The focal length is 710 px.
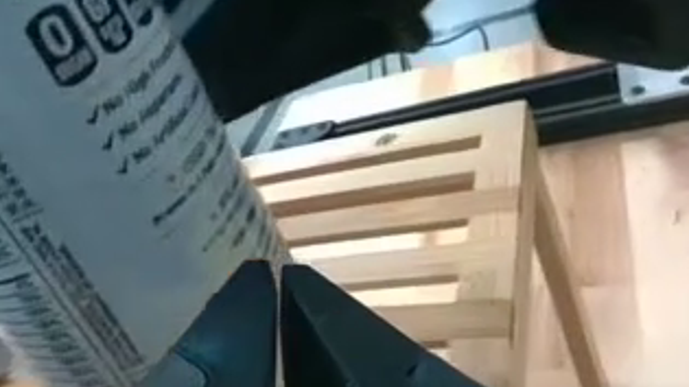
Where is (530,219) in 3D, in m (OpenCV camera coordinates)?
(0.062, 0.009, 0.258)

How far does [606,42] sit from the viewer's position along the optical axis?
148mm

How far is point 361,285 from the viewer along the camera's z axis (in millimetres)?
242

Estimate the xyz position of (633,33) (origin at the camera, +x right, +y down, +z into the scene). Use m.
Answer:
(0.054, -0.030, 0.145)

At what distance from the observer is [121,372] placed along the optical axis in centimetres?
10.7

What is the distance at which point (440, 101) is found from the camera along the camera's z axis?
0.648 m

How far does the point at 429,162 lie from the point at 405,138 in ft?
0.079

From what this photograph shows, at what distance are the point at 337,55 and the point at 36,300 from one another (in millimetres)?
100

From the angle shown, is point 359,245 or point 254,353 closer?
point 254,353

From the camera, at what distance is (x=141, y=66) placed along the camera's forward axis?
10.3cm

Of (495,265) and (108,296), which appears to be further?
(495,265)

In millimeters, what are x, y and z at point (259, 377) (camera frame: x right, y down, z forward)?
(-8, 18, 68)

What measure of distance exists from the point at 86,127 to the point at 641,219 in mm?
430

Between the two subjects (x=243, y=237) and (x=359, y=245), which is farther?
(x=359, y=245)

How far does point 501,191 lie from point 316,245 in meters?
0.069

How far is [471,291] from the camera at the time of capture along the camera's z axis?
222 mm

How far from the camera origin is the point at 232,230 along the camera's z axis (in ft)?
0.391

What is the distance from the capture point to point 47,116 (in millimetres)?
90

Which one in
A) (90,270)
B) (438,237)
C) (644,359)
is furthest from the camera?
(644,359)

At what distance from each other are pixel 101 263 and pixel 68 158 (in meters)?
0.017

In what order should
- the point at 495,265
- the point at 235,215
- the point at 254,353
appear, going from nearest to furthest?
the point at 254,353
the point at 235,215
the point at 495,265

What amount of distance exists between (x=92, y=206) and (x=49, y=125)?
0.014m

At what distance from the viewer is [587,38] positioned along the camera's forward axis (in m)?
0.150
